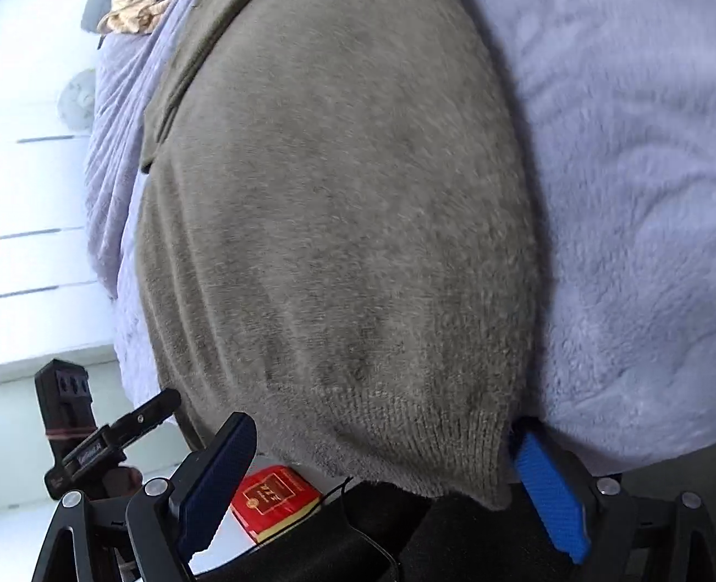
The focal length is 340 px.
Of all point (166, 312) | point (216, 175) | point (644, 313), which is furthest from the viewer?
point (166, 312)

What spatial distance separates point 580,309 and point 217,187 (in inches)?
6.85

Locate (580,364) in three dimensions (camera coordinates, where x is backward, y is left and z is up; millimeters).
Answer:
(-80, -64, -20)

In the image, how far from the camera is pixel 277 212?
0.457 feet

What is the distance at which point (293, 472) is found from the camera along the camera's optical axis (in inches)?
52.53

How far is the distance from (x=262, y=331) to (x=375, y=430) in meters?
0.07

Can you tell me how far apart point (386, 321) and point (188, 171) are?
0.571 ft

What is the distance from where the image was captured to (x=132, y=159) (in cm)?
52.5

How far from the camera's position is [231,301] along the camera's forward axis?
0.546 feet

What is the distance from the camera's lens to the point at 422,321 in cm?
10.0

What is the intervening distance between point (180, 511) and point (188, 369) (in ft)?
0.59

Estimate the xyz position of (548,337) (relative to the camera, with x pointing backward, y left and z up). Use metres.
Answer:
(-0.087, -0.055, -0.013)

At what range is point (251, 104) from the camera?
14.9 cm

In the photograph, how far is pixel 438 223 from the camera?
93 millimetres

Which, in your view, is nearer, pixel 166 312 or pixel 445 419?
pixel 445 419

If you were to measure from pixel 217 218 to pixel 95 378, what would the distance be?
217.0 centimetres

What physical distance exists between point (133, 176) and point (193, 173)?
52.6 cm

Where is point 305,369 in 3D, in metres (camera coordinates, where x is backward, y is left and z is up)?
(-0.134, 0.022, -0.032)

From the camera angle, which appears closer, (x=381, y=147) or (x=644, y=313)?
(x=644, y=313)

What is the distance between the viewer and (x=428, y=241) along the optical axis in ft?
0.32

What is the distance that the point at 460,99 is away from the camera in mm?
83

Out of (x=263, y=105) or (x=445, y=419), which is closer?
(x=445, y=419)

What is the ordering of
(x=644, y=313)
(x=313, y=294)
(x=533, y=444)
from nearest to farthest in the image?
1. (x=644, y=313)
2. (x=533, y=444)
3. (x=313, y=294)
